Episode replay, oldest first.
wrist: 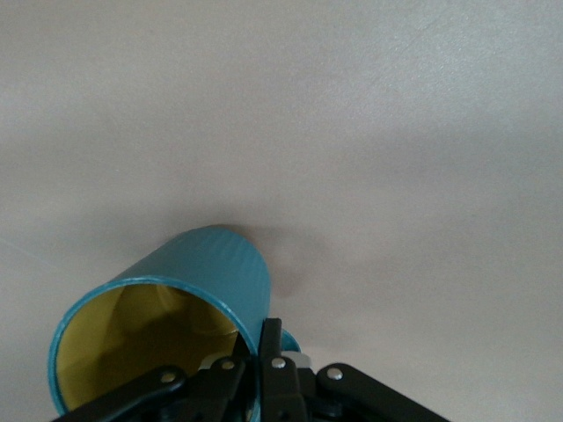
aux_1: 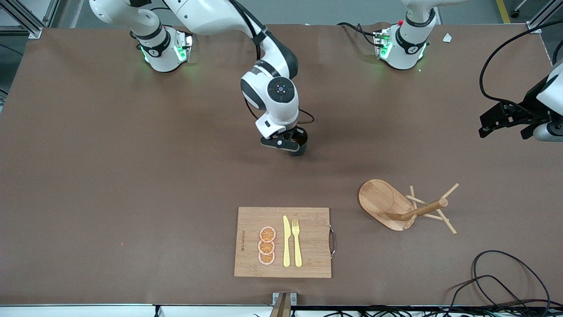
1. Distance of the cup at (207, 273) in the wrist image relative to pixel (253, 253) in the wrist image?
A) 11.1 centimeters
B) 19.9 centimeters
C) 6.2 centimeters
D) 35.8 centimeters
C) 6.2 centimeters
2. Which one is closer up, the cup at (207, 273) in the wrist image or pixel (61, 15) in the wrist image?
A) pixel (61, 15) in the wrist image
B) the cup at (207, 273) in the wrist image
B) the cup at (207, 273) in the wrist image
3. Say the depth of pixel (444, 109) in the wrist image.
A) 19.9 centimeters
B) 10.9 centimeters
A) 19.9 centimeters
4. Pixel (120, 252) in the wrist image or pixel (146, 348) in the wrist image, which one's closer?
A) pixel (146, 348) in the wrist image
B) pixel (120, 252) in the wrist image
A) pixel (146, 348) in the wrist image
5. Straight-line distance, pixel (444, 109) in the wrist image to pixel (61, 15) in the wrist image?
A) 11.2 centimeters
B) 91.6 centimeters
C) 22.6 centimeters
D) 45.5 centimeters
C) 22.6 centimeters
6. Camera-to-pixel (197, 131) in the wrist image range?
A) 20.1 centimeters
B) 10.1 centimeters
A) 20.1 centimeters
